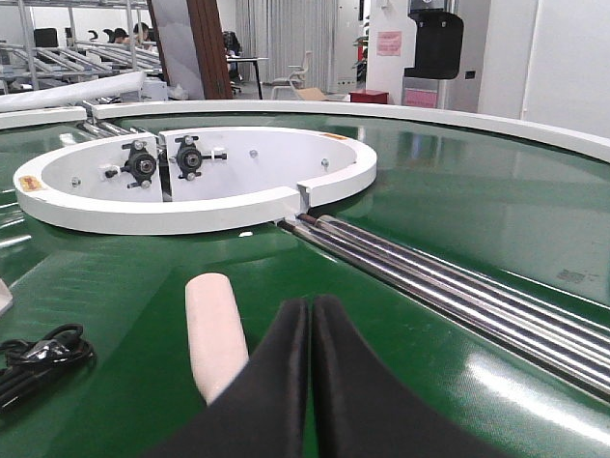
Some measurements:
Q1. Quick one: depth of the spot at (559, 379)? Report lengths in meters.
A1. Its depth is about 0.375 meters.

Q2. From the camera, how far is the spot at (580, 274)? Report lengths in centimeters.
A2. Roughly 53.6 centimeters.

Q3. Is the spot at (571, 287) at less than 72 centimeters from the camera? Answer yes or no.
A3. Yes.

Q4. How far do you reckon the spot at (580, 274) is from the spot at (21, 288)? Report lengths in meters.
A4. Roughly 0.605 meters in a straight line.

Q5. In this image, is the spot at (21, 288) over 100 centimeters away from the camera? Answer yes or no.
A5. No.

